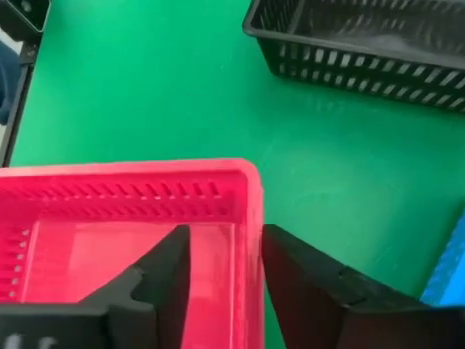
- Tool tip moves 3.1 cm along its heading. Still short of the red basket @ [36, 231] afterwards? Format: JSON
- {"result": true}
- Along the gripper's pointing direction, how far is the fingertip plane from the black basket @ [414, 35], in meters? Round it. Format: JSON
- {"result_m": 0.13}
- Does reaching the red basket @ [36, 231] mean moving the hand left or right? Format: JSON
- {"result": "left"}
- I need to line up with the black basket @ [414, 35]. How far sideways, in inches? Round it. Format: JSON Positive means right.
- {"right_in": 5}
